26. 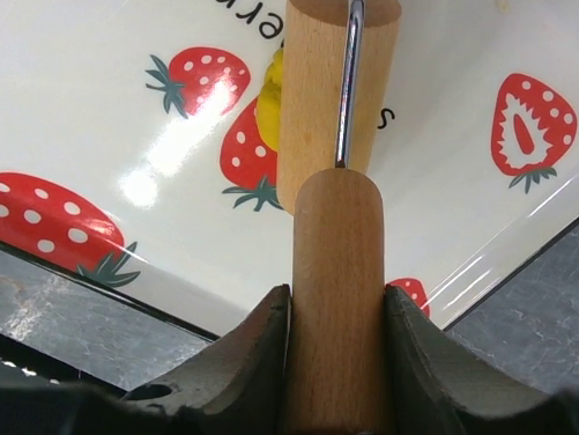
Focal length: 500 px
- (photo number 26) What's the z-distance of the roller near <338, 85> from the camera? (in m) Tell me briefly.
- Depth: 0.177 m.
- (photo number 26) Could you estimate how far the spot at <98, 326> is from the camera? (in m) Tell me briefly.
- Maybe 0.311 m.
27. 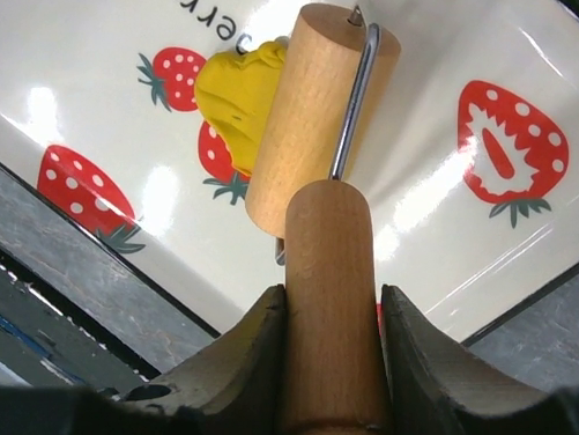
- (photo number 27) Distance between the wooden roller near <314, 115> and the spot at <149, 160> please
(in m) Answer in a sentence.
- The distance is about 0.136 m.
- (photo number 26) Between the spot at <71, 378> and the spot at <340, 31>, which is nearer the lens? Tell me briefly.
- Should be the spot at <340, 31>.
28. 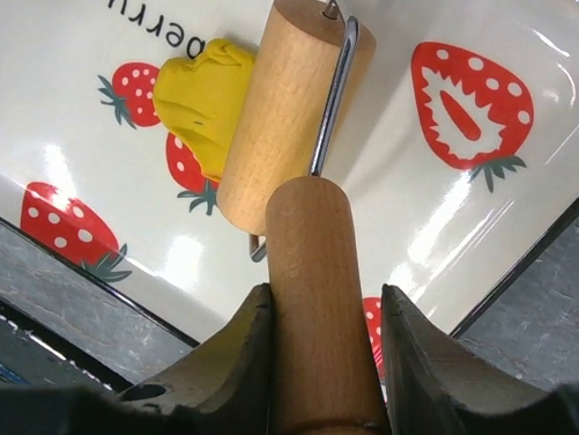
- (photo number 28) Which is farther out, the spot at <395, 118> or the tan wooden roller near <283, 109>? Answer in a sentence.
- The spot at <395, 118> is the more distant one.
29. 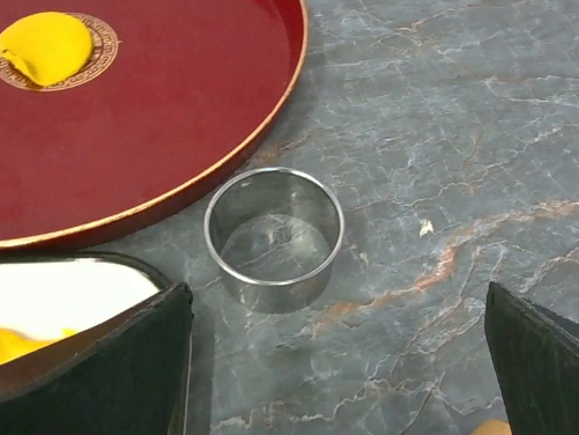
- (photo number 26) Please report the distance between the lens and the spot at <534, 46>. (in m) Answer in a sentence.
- It's 0.225 m away.
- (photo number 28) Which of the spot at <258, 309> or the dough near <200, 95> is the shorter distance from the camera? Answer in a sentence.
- The spot at <258, 309> is closer to the camera.
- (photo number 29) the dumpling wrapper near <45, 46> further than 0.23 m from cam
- yes
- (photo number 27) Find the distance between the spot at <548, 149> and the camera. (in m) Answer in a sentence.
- The depth is 0.205 m.
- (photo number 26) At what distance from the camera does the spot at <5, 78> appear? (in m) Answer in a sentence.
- The depth is 0.222 m.
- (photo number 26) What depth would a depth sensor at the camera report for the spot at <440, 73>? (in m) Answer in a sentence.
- Its depth is about 0.230 m.
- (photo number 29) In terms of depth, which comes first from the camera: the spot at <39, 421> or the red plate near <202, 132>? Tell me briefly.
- Looks like the spot at <39, 421>.
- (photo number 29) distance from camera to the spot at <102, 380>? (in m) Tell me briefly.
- Estimated at 0.097 m.
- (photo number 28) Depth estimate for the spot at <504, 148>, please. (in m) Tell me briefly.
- Around 0.206 m.
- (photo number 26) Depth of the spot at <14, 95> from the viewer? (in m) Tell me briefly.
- Around 0.226 m.
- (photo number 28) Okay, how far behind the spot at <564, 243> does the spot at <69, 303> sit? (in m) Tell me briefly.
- Close to 0.152 m.
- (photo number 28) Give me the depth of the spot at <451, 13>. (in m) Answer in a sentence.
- Its depth is about 0.193 m.
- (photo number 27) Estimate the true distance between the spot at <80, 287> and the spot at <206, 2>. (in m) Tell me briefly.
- Close to 0.236 m.
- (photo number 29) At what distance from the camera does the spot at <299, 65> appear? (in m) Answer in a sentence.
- It's roughly 0.280 m from the lens.
